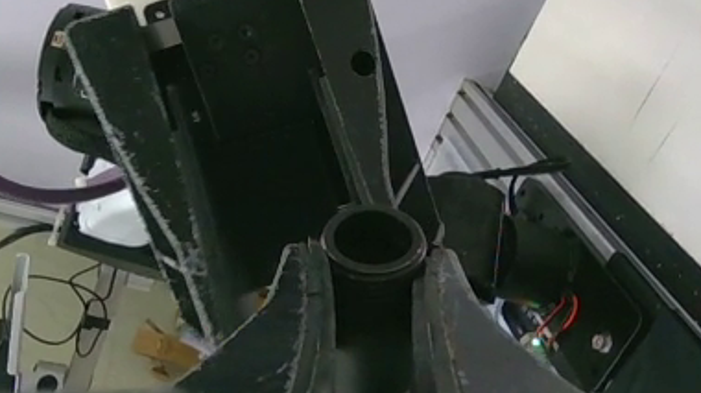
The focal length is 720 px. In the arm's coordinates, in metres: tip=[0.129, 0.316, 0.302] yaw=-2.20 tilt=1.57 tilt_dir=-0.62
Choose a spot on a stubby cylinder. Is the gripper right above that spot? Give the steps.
Stubby cylinder: pixel (375, 242)
Where the gripper would land: right of the image
Gap right in the image ≈ 0.006 m (as if seen from straight overhead; perspective puts the point's pixel left of the landing spot)
Gap up in the image ≈ 0.000 m
Image right, in the arm's axes = (cos(yaw), sin(yaw)) = (cos(-2.20), sin(-2.20)) = (-0.589, -0.808)
Image up, in the arm's axes = (-sin(yaw), cos(yaw)) = (0.808, -0.589)
Move = gap right × image right + gap up × image up = 0.006 × (-0.589, -0.808) + 0.000 × (0.808, -0.589) = (-0.004, -0.005) m
New position = tip + move = (0.129, 0.316) + (-0.004, -0.005) = (0.125, 0.311) m
Distance to move = √((-0.004)² + (-0.005)²) = 0.006 m
Lined up (within 0.02 m)? 0.006 < 0.02, so yes
